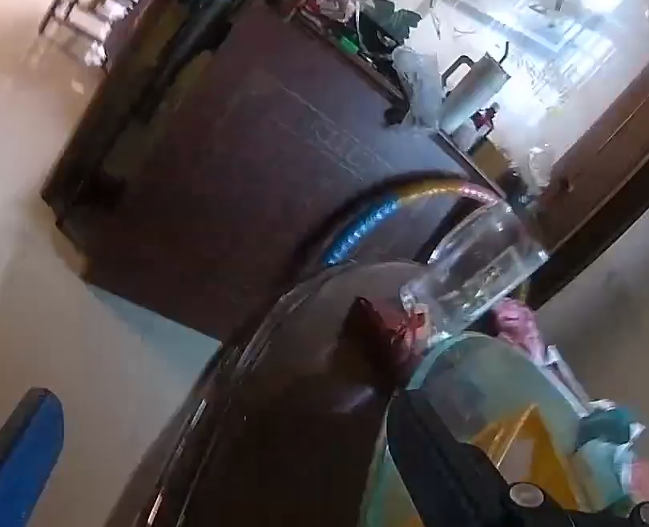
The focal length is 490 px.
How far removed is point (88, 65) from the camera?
73.93 inches

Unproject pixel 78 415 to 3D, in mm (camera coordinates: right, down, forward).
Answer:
(-517, 333, 929)

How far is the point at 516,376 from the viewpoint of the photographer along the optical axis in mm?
514

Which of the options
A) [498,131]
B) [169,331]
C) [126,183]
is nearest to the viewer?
[126,183]

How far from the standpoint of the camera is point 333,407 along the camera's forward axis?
0.301m

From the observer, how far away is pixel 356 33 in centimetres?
112.7

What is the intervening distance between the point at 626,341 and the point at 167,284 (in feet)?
5.654

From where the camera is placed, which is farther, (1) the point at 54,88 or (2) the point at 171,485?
(1) the point at 54,88

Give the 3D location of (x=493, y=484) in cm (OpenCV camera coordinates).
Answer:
(3.4, 4.1, 8.3)

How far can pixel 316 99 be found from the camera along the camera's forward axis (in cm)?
113.4

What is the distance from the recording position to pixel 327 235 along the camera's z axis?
4.418 feet

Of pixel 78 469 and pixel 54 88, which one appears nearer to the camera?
pixel 78 469

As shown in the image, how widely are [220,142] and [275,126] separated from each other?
0.136m

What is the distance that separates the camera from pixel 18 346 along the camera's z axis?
92.1 centimetres

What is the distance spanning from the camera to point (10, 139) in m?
1.281

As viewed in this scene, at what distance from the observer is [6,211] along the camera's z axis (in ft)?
3.653

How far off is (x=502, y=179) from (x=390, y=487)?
4.604 feet

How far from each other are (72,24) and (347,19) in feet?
5.017

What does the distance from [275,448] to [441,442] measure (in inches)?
6.58

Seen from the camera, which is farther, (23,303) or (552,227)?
(552,227)

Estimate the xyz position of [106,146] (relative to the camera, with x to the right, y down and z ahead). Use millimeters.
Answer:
(-538, -299, 1128)

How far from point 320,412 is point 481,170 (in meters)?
1.244

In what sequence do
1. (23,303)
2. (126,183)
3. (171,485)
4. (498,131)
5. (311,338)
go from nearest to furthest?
(171,485) → (311,338) → (23,303) → (126,183) → (498,131)
